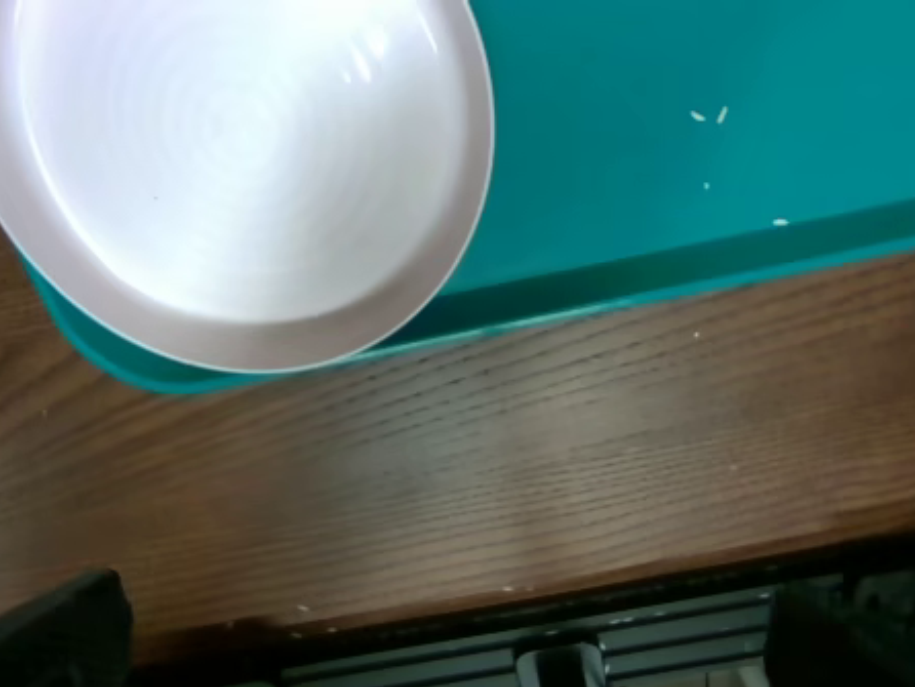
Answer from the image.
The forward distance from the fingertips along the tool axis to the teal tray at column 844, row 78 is twenty centimetres.
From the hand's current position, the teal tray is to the right.
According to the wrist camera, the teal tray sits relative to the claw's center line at six centimetres up.
